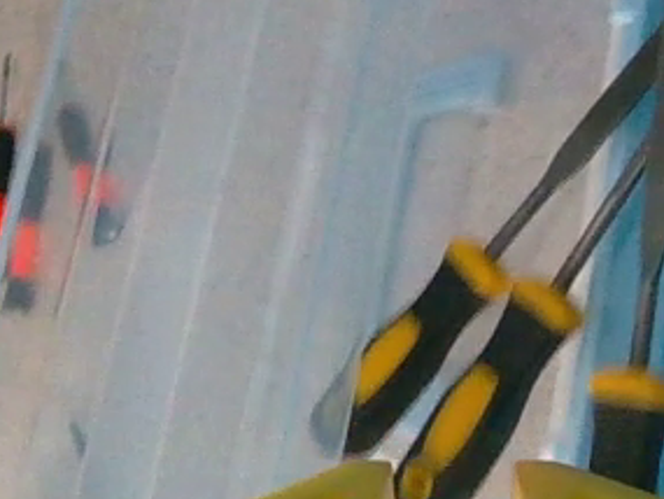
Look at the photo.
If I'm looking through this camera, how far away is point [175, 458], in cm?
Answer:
From where the picture was taken, point [175, 458] is about 22.8 cm away.
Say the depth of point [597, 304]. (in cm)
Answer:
From the lens, point [597, 304] is about 18.7 cm away.
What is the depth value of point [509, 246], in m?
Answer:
Seen from the camera, point [509, 246] lies at a depth of 0.204 m.
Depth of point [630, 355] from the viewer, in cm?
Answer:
Seen from the camera, point [630, 355] lies at a depth of 17.6 cm.
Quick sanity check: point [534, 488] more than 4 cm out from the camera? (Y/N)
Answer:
Y.
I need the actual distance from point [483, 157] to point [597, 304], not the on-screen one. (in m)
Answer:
Between point [483, 157] and point [597, 304], the distance is 0.131 m.
